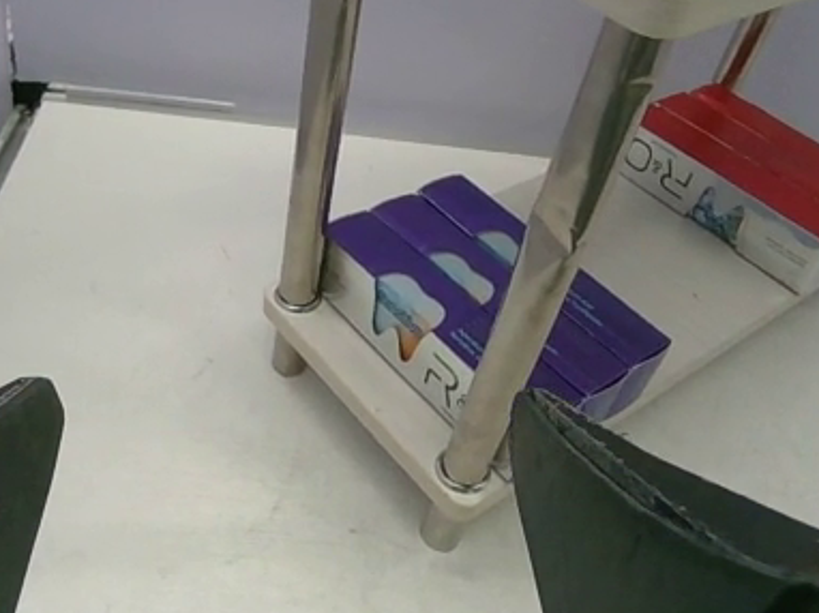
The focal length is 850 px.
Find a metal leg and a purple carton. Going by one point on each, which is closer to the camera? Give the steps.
Metal leg: pixel (612, 95), depth: about 29.2 cm
Purple carton: pixel (622, 331), depth: about 48.5 cm
Compare the depths: 29.2 < 48.5
Closer to the camera: metal leg
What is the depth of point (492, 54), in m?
0.776
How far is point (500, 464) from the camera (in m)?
0.444
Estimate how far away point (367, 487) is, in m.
0.523
